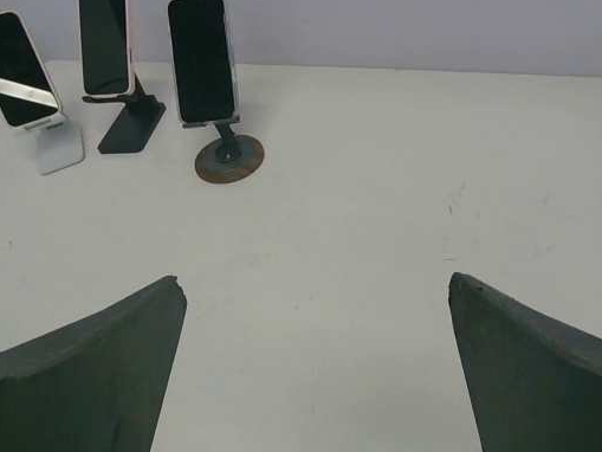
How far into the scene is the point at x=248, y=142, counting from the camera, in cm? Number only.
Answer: 62
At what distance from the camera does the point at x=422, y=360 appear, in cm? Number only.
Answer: 39
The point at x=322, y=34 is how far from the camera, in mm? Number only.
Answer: 717
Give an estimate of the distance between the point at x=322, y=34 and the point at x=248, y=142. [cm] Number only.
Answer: 23
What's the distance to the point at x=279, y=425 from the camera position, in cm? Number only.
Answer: 37
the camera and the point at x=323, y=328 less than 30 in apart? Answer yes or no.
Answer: yes
